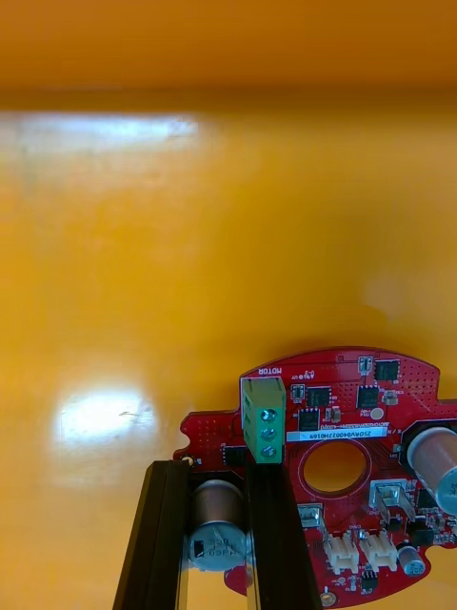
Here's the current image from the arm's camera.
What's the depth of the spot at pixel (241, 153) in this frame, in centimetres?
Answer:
It's 10.0 cm away.
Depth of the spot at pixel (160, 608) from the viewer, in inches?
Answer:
2.6 in, roughly.
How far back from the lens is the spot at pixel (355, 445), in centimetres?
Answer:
Somewhere near 11.1 cm.
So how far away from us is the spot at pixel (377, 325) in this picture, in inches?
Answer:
Around 4.6 in.
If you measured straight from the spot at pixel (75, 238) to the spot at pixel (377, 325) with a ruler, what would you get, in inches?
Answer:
approx 3.8 in
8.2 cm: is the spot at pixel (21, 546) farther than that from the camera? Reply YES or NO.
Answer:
YES
